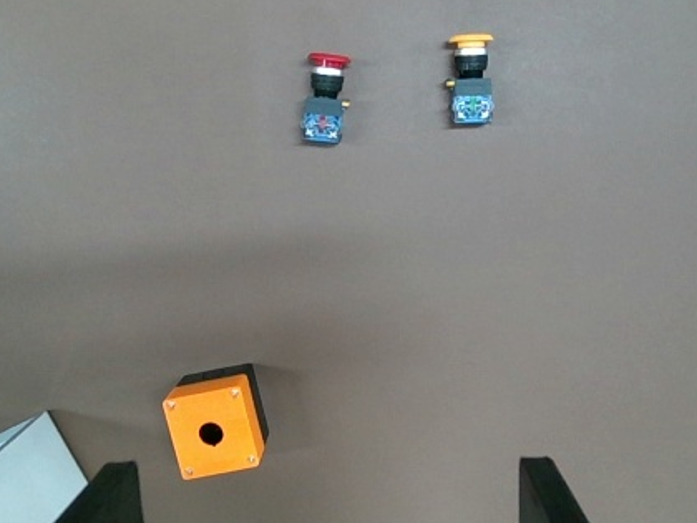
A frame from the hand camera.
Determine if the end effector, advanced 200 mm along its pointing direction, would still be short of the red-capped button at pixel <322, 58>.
yes
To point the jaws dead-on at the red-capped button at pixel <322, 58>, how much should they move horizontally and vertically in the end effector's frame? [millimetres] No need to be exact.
Jog 28 mm left and 167 mm up.
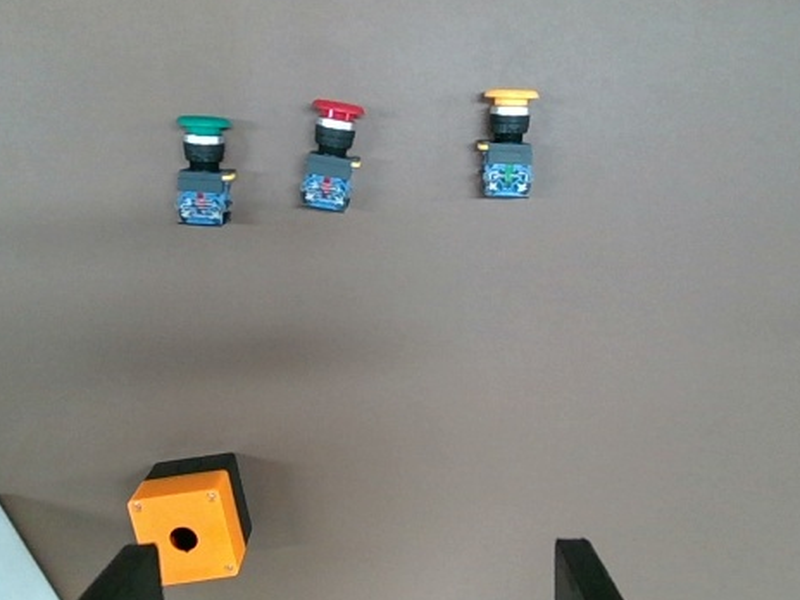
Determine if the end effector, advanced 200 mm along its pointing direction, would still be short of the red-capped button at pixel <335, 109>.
yes
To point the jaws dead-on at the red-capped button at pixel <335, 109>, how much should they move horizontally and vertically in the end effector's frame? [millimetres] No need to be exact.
Jog 33 mm left and 164 mm up.
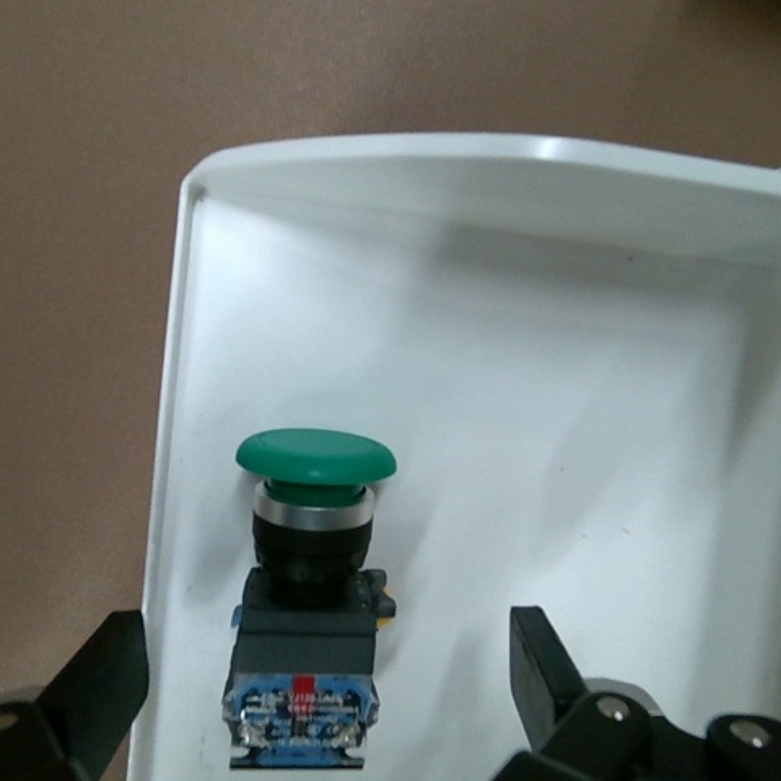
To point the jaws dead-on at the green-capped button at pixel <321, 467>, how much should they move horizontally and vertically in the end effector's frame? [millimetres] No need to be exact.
Jog 1 mm left and 43 mm up.
